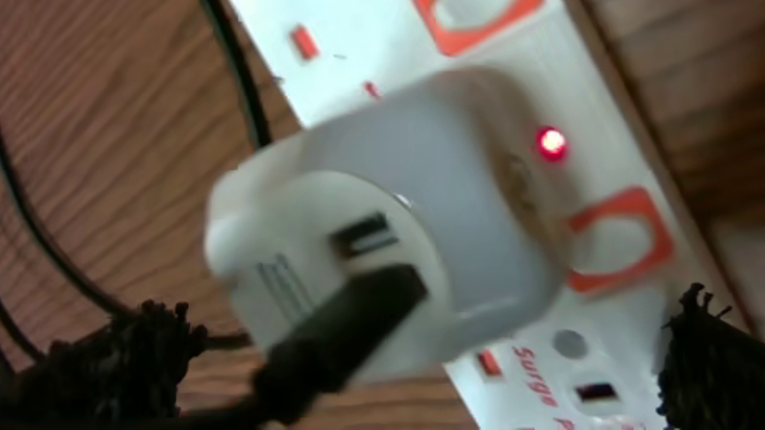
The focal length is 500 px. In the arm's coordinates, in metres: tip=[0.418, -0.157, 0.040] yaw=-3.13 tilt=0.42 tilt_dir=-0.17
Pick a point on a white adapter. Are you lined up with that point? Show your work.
White adapter: pixel (404, 221)
Going straight down, the gripper lands at: (430, 333)
Error right in the image ≈ 0.001 m
Error up in the image ≈ 0.030 m
Image right, in the arm's axes = (cos(yaw), sin(yaw)) = (cos(-3.13), sin(-3.13)) = (-1.000, -0.012)
Image up, in the arm's axes = (-sin(yaw), cos(yaw)) = (0.012, -1.000)
Move = error right × image right + error up × image up = 0.001 × (-1.000, -0.012) + 0.030 × (0.012, -1.000) = (-0.001, -0.030) m
Goal = tip + move = (0.418, -0.157) + (-0.001, -0.030) = (0.417, -0.187) m
Distance to move = √((-0.001)² + (-0.030)²) = 0.030 m
Lined up (within 0.02 m)? 0.030 ≥ 0.02, so no
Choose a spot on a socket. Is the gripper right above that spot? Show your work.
Socket: pixel (620, 105)
Going straight down, the gripper lands at: (430, 333)
Error right in the image ≈ 0.026 m
Error up in the image ≈ 0.040 m
Image right, in the arm's axes = (cos(yaw), sin(yaw)) = (cos(-3.13), sin(-3.13)) = (-1.000, -0.012)
Image up, in the arm's axes = (-sin(yaw), cos(yaw)) = (0.012, -1.000)
Move = error right × image right + error up × image up = 0.026 × (-1.000, -0.012) + 0.040 × (0.012, -1.000) = (-0.026, -0.040) m
Goal = tip + move = (0.418, -0.157) + (-0.026, -0.040) = (0.392, -0.197) m
Distance to move = √((-0.026)² + (-0.040)²) = 0.048 m
Lined up (within 0.02 m)? 0.048 ≥ 0.02, so no
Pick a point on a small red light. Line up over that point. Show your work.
Small red light: pixel (554, 144)
Going straight down, the gripper lands at: (430, 333)
Error right in the image ≈ 0.016 m
Error up in the image ≈ 0.033 m
Image right, in the arm's axes = (cos(yaw), sin(yaw)) = (cos(-3.13), sin(-3.13)) = (-1.000, -0.012)
Image up, in the arm's axes = (-sin(yaw), cos(yaw)) = (0.012, -1.000)
Move = error right × image right + error up × image up = 0.016 × (-1.000, -0.012) + 0.033 × (0.012, -1.000) = (-0.016, -0.033) m
Goal = tip + move = (0.418, -0.157) + (-0.016, -0.033) = (0.402, -0.190) m
Distance to move = √((-0.016)² + (-0.033)²) = 0.037 m
Lined up before the move (within 0.02 m)? 0.037 ≥ 0.02, so no
